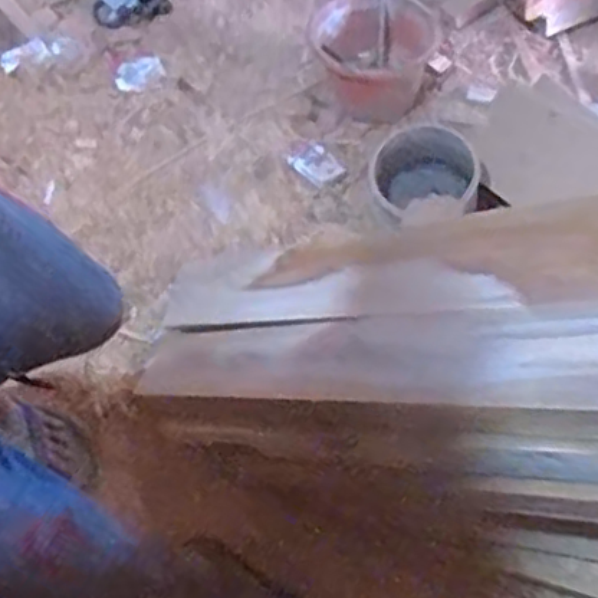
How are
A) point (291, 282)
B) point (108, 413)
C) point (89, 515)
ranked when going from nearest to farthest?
1. point (89, 515)
2. point (291, 282)
3. point (108, 413)

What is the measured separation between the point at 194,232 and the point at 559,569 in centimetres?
90.7

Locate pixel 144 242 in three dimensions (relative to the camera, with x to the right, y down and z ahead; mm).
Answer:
(-269, -101, 1578)

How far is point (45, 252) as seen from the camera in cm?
78.9

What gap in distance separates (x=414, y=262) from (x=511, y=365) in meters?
0.280

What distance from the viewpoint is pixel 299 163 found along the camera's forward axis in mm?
1607

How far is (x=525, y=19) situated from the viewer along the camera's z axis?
165.3cm

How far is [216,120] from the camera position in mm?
1698

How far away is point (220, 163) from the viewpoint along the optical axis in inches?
64.99

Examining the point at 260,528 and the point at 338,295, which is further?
the point at 260,528

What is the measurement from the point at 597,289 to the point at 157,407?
838 mm

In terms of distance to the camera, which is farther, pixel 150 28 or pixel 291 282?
pixel 150 28

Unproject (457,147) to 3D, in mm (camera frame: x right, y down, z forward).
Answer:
(282, -269, 1472)

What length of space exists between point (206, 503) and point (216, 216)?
533 millimetres

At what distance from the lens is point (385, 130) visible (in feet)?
5.260

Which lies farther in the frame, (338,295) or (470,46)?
(470,46)

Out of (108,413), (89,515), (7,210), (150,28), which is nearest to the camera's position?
(7,210)

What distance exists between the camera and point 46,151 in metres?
1.661

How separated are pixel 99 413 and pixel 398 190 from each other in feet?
2.037

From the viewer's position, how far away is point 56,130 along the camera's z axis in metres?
1.683

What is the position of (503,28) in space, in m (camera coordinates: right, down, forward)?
(0.431, -0.570, 1.734)

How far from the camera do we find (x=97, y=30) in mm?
1826

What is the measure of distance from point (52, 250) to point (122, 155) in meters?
0.915
